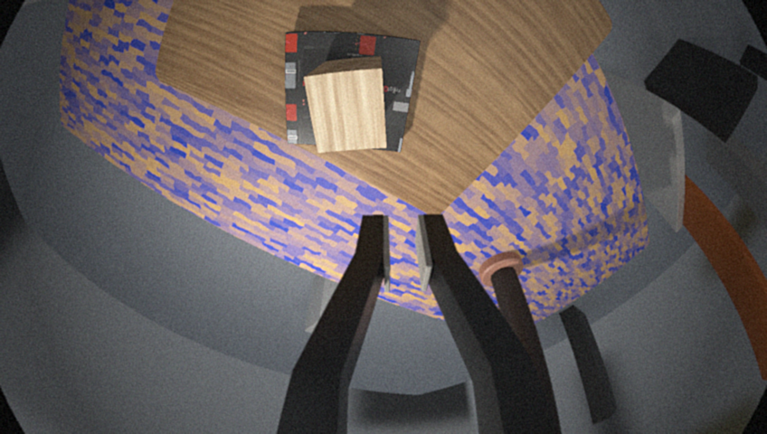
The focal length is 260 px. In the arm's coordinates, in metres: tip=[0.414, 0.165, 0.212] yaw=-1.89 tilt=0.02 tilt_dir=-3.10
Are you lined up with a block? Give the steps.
Block: at (347, 104)
Spot straight below the gripper: (389, 113)
Offset right in the image ≈ -0.032 m
Offset up in the image ≈ 0.035 m
Image right, in the arm's axes = (cos(yaw), sin(yaw)) = (cos(-1.89), sin(-1.89)) = (-0.314, -0.949)
Image up, in the arm's axes = (-sin(yaw), cos(yaw)) = (0.949, -0.314)
Move = offset right × image right + offset up × image up = -0.032 × (-0.314, -0.949) + 0.035 × (0.949, -0.314) = (0.043, 0.019) m
Goal = tip + move = (0.414, 0.165) + (0.043, 0.019) = (0.457, 0.184) m
Distance to move = √(0.043² + 0.019²) = 0.047 m
Lined up (within 0.02 m)? 0.047 ≥ 0.02, so no
